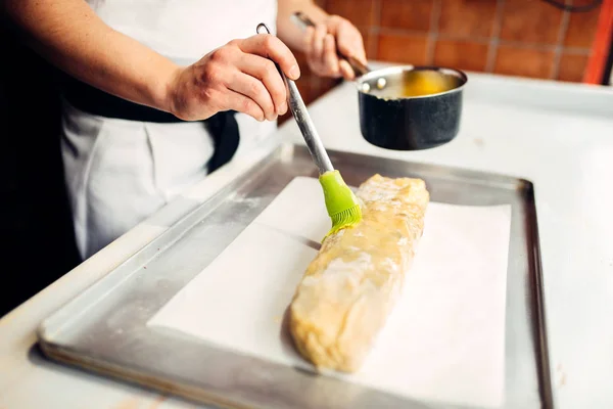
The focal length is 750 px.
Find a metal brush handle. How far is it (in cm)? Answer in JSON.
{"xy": [303, 121], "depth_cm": 79.2}
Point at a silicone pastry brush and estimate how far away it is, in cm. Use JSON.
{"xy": [321, 158], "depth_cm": 80.2}
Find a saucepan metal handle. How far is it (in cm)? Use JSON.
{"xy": [350, 60], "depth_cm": 101.5}
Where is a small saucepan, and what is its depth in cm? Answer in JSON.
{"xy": [405, 102], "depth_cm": 86.1}
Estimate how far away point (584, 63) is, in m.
1.309
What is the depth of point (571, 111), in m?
1.223
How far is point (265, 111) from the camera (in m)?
0.795
